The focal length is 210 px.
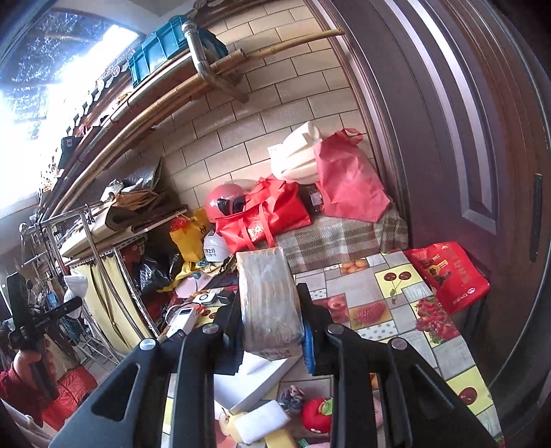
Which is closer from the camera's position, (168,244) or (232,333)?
(232,333)

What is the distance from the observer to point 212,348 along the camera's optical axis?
0.225ft

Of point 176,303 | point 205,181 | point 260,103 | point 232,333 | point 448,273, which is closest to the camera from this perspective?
point 232,333

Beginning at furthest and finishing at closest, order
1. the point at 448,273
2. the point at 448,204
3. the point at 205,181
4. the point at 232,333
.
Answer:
the point at 205,181
the point at 448,204
the point at 448,273
the point at 232,333

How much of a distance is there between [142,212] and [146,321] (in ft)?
2.33

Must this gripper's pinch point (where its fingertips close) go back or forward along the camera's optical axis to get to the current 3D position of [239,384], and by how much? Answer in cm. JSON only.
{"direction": "forward", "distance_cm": 25.1}

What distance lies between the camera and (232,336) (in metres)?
0.08

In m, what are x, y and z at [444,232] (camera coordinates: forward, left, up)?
(0.668, -0.707, 0.005)

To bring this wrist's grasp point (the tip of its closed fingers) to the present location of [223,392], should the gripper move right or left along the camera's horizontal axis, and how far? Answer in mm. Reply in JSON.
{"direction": "left", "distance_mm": 113}

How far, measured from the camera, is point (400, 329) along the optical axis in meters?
0.37

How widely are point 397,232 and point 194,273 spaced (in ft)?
3.35

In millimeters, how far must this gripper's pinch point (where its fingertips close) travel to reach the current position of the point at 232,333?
54

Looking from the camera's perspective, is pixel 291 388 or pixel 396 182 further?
pixel 396 182

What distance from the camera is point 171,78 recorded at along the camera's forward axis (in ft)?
2.11

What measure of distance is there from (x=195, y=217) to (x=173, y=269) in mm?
326

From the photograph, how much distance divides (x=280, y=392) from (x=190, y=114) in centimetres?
141.5

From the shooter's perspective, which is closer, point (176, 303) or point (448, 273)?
point (448, 273)

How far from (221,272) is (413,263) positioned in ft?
2.87

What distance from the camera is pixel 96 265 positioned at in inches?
43.93

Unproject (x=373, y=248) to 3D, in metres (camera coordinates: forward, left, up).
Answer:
(0.754, -0.385, -0.057)

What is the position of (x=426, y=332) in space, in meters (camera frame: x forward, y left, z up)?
(0.327, -0.325, -0.210)

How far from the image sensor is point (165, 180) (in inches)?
50.42

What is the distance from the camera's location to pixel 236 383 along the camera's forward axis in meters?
0.39

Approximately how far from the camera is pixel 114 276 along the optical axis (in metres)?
1.05

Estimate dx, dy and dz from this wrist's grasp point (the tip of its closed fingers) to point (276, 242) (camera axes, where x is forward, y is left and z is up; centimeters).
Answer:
(76.8, -1.0, -0.3)

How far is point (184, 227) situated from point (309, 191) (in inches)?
26.46

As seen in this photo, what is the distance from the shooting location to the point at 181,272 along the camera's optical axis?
44.16 inches
